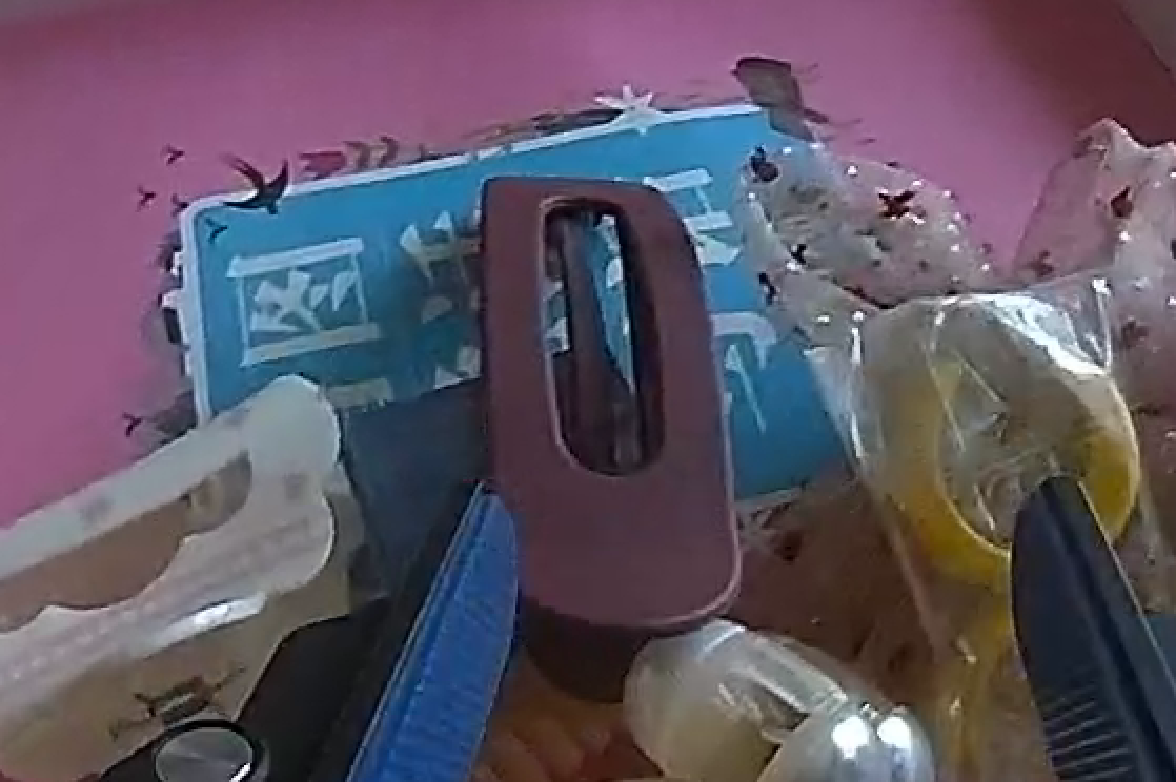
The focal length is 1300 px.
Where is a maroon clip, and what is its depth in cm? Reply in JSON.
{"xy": [611, 463], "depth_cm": 16.5}
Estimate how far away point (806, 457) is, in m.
0.182
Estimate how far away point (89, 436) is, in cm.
18.9
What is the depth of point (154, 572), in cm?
15.1
